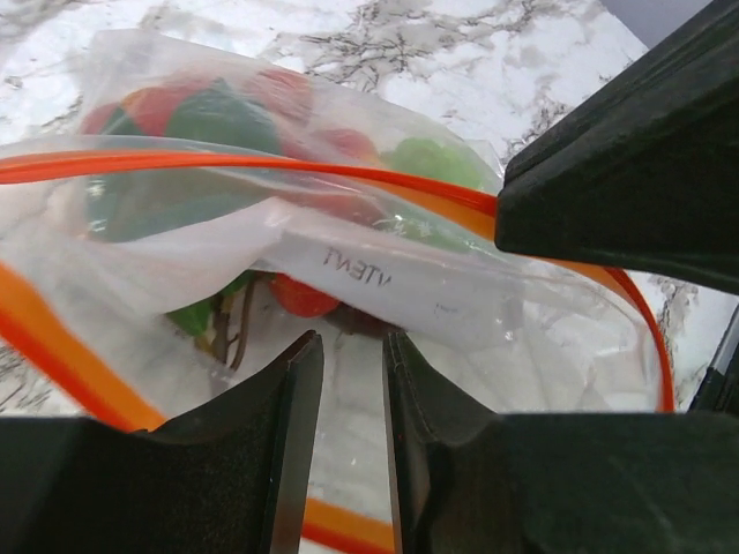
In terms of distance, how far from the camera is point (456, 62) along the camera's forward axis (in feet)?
1.127

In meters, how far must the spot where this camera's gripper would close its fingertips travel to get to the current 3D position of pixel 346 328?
0.099

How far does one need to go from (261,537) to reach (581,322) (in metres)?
0.272

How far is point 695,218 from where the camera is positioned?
6.8 cm

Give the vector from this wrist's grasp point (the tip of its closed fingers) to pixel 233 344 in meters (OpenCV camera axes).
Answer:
(-0.063, 0.012, 0.078)

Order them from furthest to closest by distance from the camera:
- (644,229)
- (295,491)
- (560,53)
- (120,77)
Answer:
(560,53) → (120,77) → (295,491) → (644,229)

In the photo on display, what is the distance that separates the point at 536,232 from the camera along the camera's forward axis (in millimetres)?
79

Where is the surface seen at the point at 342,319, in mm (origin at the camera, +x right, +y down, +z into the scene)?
(-17, 20, 248)

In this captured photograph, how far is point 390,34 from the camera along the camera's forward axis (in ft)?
1.094

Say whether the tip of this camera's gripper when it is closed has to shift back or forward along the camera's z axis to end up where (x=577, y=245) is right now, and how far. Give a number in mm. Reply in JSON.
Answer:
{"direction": "back", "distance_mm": 71}

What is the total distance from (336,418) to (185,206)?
0.129 m

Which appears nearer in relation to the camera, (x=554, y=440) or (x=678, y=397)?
(x=554, y=440)

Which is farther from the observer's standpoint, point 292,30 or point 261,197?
point 292,30

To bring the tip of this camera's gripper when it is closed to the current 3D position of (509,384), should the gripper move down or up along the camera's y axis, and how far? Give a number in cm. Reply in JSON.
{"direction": "down", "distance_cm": 4.1}

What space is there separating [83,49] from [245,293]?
0.566 feet

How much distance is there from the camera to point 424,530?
0.066 metres

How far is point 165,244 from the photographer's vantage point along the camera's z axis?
15.6 cm

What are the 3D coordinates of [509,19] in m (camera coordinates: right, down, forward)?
(0.116, -0.225, 0.381)

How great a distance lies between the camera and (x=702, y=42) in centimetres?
6.0

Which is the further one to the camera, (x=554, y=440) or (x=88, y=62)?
(x=88, y=62)

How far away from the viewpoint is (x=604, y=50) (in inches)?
16.02

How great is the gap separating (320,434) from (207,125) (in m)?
0.150

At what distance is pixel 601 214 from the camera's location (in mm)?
73

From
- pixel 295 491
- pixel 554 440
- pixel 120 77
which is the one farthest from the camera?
pixel 120 77

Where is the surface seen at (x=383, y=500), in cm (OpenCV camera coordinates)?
(0.5, 10.8, 22.3)

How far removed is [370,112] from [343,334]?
0.151 m

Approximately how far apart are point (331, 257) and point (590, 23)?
0.408 m
